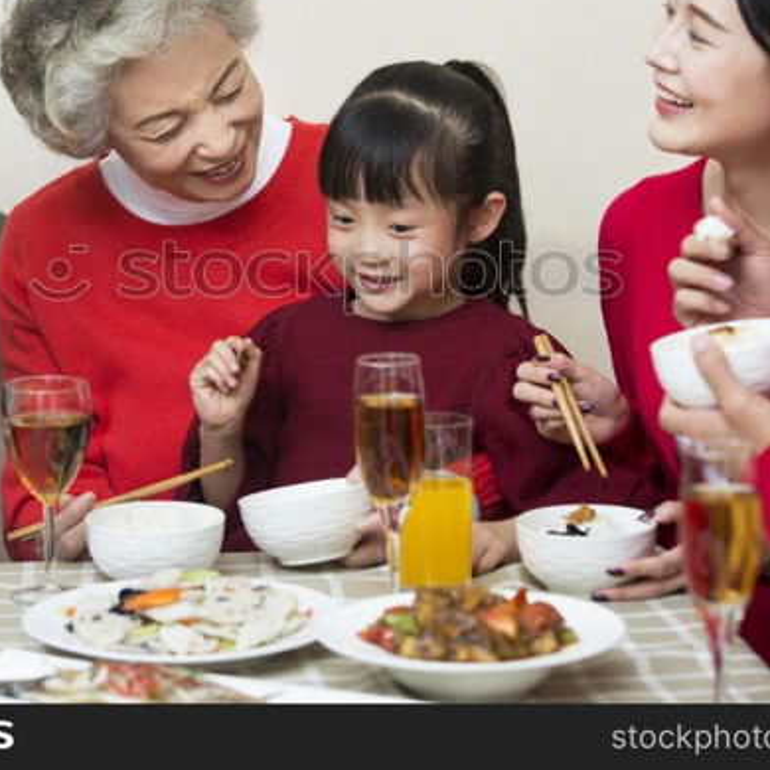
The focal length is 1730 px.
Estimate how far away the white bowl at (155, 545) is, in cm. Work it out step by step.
Endpoints: (87, 546), (225, 528)
Real size: about 14.7 cm
Size in the image = sqrt((225 - 87)^2 + (546 - 528)^2) = 139 px
Depth = focal length * real size / size in the image = 1730 * 14.7 / 139 = 183.0 cm
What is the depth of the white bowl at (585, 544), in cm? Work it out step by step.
Endpoints: (517, 543), (655, 543)
Real size: about 14.1 cm
Size in the image = 655 - 517 = 138 px
Depth = focal length * real size / size in the image = 1730 * 14.1 / 138 = 176.8 cm
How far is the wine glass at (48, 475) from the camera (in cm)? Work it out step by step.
Endpoints: (43, 374), (43, 598)
Real size: about 22.9 cm
Size in the image = 598 - 374 = 224 px
Depth = focal length * real size / size in the image = 1730 * 22.9 / 224 = 176.9 cm
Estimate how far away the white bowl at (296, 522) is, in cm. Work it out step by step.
Endpoints: (245, 531), (370, 507)
Real size: about 13.7 cm
Size in the image = sqrt((370 - 245)^2 + (531 - 507)^2) = 127 px
Depth = focal length * real size / size in the image = 1730 * 13.7 / 127 = 186.6 cm
